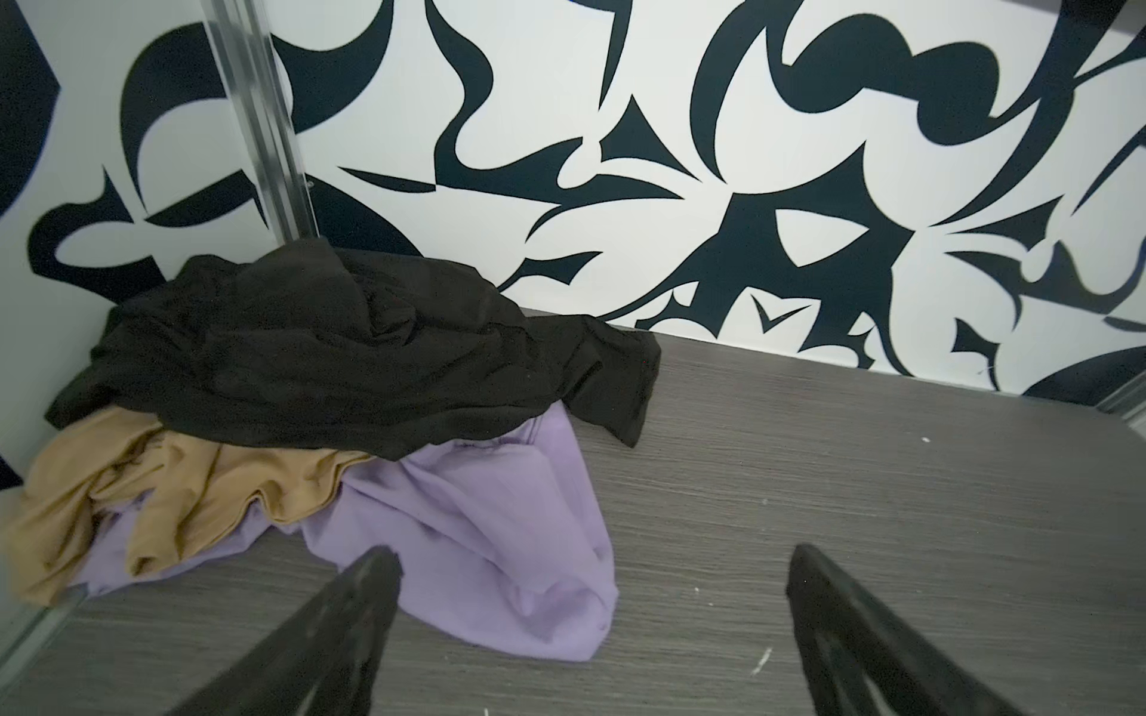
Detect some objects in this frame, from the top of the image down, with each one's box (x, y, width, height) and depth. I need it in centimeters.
black cloth: [46, 240, 614, 219], 28.1 cm
purple cloth: [75, 403, 542, 258], 25.9 cm

